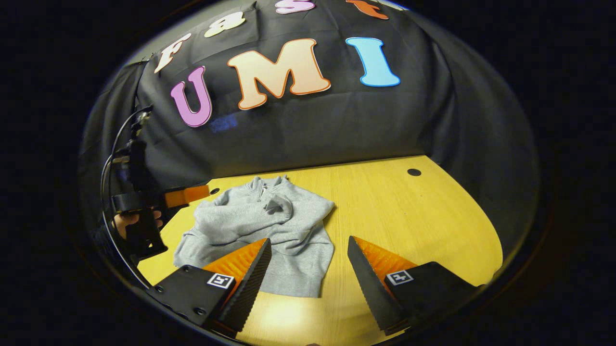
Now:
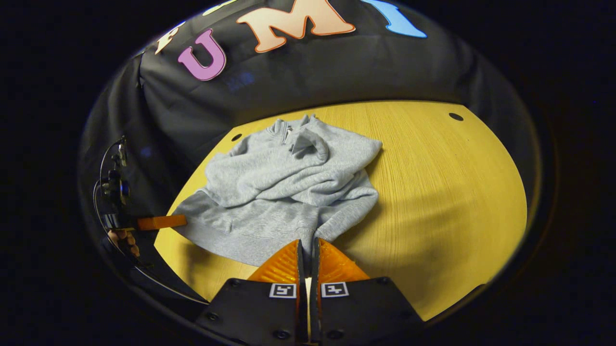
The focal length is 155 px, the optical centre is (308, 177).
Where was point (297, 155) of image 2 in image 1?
[269, 212]
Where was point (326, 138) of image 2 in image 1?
[292, 198]
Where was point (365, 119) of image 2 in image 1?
[327, 182]
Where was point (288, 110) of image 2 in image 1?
[263, 170]
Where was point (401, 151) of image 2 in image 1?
[352, 210]
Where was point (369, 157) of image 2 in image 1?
[321, 215]
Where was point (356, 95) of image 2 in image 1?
[322, 159]
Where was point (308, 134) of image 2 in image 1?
[277, 199]
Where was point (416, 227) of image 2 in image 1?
hidden
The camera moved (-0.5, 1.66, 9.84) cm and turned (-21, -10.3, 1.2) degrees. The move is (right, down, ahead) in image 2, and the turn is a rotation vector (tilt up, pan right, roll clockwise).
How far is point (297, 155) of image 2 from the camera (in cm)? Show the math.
Same point in image 1: (269, 212)
Lens distortion: too large to triangulate
Depth ≈ 28.7 cm
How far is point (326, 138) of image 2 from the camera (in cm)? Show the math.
Same point in image 1: (292, 198)
Lens distortion: small
With the camera's turn undone = (292, 198) rotated by (21, 10.3, -1.2) degrees = (320, 140)
Disparity in x = 320 - 326 = -6 px, too small to triangulate
Depth ≈ 32.4 cm
